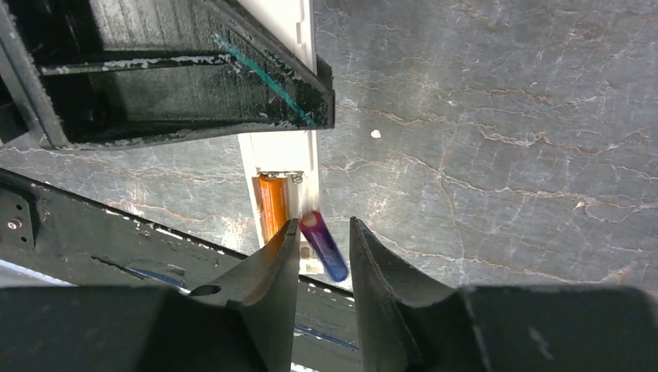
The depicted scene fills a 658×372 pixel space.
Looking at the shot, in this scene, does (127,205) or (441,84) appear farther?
(127,205)

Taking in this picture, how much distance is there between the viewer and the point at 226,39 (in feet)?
0.316

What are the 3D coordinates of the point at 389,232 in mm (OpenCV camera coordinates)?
(52, 38, 279)

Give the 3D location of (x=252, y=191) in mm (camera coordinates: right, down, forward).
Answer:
(-30, 2, 136)

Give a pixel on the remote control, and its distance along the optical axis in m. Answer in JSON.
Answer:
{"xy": [281, 159], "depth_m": 0.128}

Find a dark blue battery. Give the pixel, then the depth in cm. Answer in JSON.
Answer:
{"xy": [324, 246], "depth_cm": 14.9}

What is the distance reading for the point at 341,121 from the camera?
0.245 meters

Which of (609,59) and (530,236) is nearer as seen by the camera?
(609,59)

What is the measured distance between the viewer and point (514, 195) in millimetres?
249

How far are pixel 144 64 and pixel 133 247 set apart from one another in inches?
11.42

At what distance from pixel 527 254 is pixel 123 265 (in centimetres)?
37.7

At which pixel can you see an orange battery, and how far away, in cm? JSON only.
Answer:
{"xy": [271, 205], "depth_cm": 13.8}

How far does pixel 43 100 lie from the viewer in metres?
0.089

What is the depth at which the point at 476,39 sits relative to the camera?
20.9 centimetres

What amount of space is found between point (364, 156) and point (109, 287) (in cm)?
22.8

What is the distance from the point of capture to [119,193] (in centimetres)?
30.6

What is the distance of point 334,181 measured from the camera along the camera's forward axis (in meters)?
0.267

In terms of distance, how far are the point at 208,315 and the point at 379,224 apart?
0.242 meters

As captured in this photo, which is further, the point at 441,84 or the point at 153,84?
the point at 441,84

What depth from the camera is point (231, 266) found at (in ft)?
1.055
